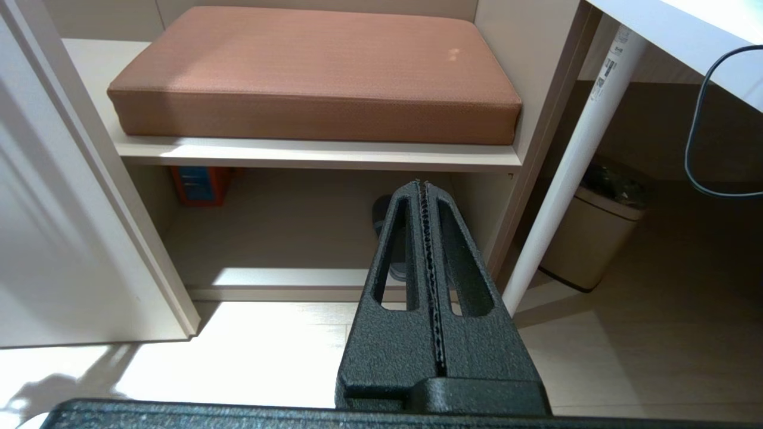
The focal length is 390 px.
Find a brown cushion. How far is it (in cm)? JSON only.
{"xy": [250, 72], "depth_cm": 65.5}
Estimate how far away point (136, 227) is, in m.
0.62
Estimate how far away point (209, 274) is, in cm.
89.7
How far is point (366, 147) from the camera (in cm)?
67.2
